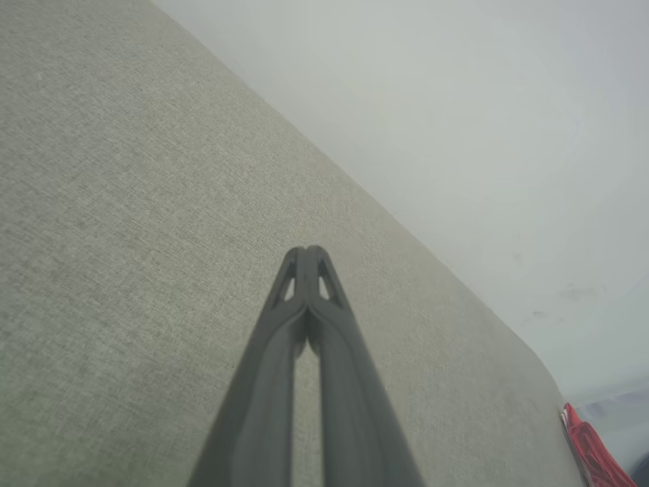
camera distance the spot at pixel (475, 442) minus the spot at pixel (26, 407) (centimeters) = 18.7
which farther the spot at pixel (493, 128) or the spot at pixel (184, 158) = spot at pixel (493, 128)
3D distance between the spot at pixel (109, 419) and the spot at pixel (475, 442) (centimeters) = 30.8
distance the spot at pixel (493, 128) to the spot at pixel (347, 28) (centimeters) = 30.6
